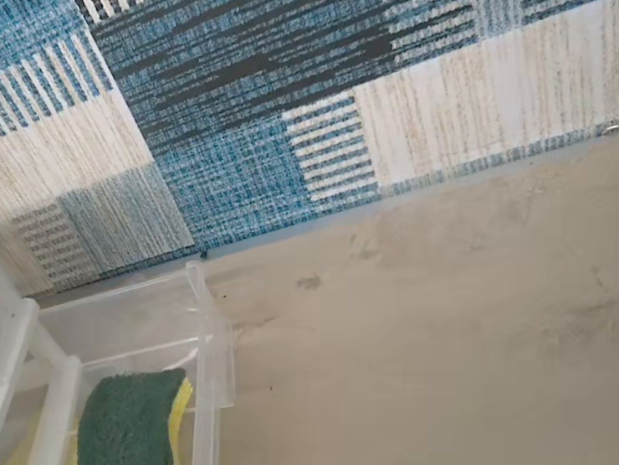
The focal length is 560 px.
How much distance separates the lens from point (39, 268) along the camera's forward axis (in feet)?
2.152

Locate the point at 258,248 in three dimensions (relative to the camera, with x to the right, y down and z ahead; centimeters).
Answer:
(-6.0, 1.5, 59.8)

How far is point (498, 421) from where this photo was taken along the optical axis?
40.5 centimetres

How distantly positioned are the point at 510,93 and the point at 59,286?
1.767 feet

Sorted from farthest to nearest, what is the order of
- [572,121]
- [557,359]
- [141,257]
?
[141,257] → [572,121] → [557,359]

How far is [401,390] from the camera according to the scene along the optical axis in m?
0.437

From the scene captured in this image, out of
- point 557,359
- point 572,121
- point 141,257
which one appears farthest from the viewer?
point 141,257

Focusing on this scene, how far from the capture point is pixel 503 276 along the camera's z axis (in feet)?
1.607

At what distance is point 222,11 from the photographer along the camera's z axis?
503mm

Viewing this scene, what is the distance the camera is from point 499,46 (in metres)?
0.548

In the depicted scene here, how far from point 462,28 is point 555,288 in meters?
0.219

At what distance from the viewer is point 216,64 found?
1.746 ft

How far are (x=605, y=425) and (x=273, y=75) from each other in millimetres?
357

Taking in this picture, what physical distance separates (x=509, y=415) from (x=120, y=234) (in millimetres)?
431

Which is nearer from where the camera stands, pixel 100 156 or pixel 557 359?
pixel 557 359

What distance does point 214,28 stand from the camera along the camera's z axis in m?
0.512

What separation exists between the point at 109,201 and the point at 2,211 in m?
0.135

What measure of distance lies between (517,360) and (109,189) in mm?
419

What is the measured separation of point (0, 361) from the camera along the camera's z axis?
34.6cm

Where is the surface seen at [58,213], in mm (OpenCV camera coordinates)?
(-296, -21, 614)

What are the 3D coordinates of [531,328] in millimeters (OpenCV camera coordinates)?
(148, 63, 448)

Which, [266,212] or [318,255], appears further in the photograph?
[266,212]

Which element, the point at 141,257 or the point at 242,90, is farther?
the point at 141,257
